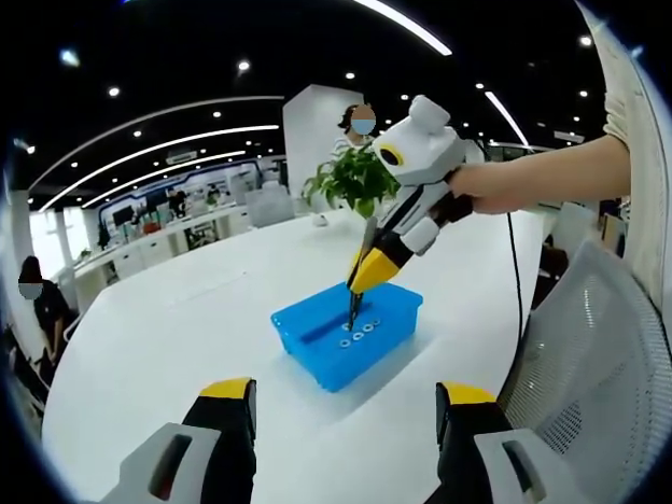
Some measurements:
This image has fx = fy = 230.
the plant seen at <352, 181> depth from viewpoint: 28 in
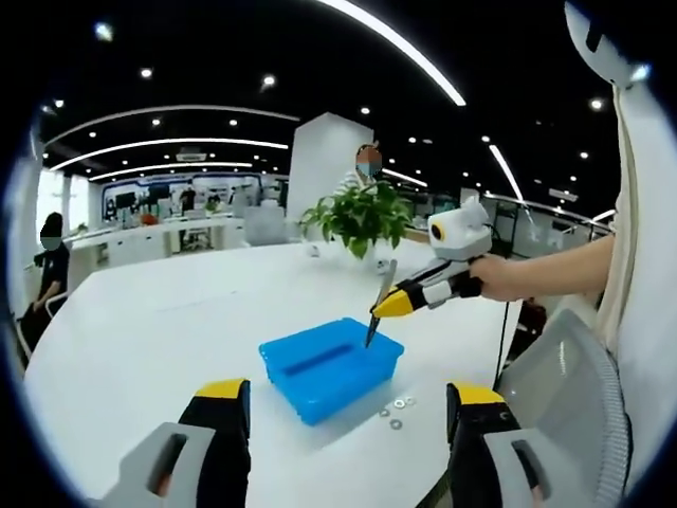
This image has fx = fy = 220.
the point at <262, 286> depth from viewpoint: 24 in
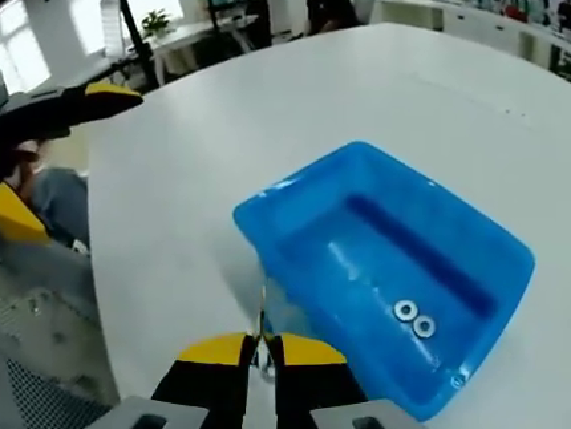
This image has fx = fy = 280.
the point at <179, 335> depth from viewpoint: 7 in
